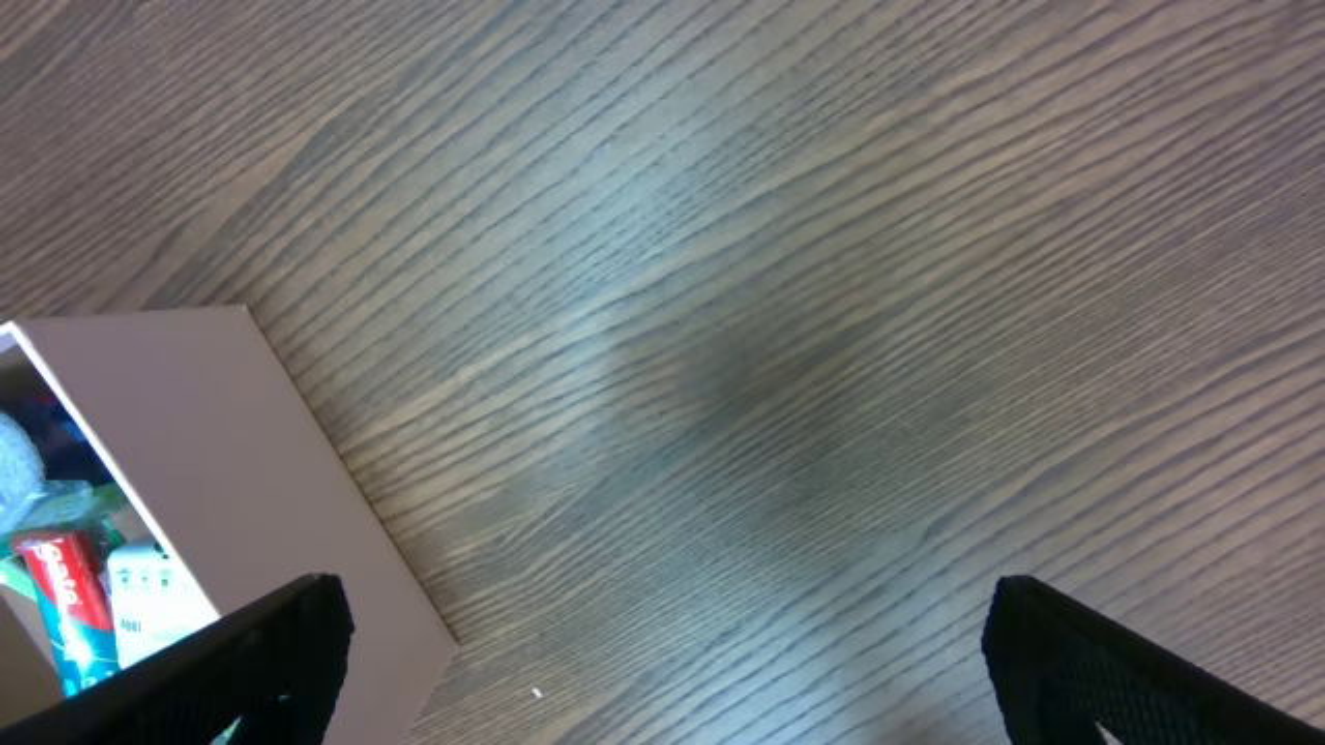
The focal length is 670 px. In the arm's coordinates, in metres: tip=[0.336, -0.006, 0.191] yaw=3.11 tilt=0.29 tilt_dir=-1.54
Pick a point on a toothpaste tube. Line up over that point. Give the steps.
Toothpaste tube: pixel (90, 621)
Spot straight below the gripper: (666, 387)
Offset right in the picture ≈ -0.254 m
Offset up in the picture ≈ -0.106 m
Picture right, in the arm's axes = (cos(yaw), sin(yaw)) = (cos(3.11), sin(3.11)) = (-1.000, 0.032)
Picture up, in the arm's axes = (-sin(yaw), cos(yaw)) = (-0.032, -1.000)
Move = offset right × picture right + offset up × picture up = -0.254 × (-1.000, 0.032) + (-0.106) × (-0.032, -1.000) = (0.257, 0.098) m
Goal = tip + move = (0.336, -0.006) + (0.257, 0.098) = (0.593, 0.092) m
Distance to move = √(0.257² + 0.098²) = 0.275 m
Already lined up (within 0.02 m)? 0.275 ≥ 0.02, so no
